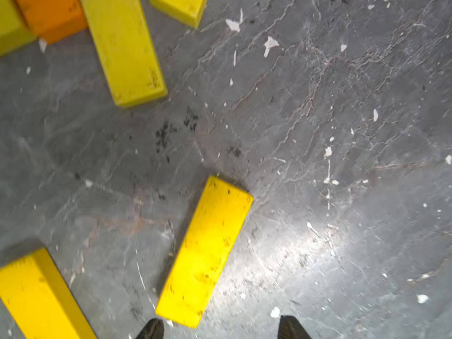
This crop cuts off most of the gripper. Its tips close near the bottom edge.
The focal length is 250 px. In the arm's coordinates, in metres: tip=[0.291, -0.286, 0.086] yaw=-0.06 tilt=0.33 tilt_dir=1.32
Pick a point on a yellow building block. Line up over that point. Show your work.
Yellow building block: at (116, 20)
Where the gripper would land: (215, 267)
Offset right in the picture ≈ -0.051 m
Offset up in the picture ≈ 0.130 m
Picture right, in the arm's axes = (cos(yaw), sin(yaw)) = (cos(-0.06), sin(-0.06)) = (0.998, -0.060)
Picture up, in the arm's axes = (-sin(yaw), cos(yaw)) = (0.060, 0.998)
Move = offset right · picture right + offset up · picture up = -0.051 · (0.998, -0.060) + 0.130 · (0.060, 0.998) = (-0.043, 0.133) m
Goal = tip + move = (0.291, -0.286) + (-0.043, 0.133) = (0.248, -0.153) m
Length of the move = √((-0.043)² + 0.133²) = 0.140 m
Already lined up (within 0.02 m)? 0.140 ≥ 0.02, so no
